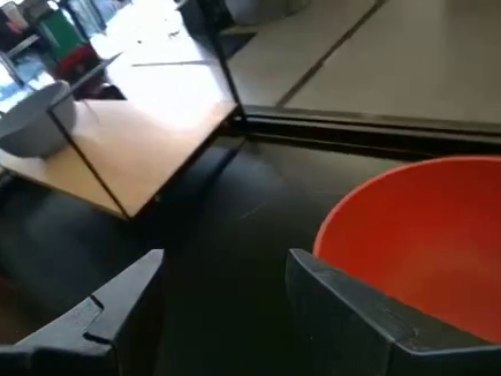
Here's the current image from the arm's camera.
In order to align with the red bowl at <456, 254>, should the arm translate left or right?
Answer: right
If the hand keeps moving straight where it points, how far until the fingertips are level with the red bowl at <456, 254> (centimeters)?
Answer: 11.4
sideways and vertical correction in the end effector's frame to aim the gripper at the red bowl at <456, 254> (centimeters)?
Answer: right: 15.2, down: 5.5
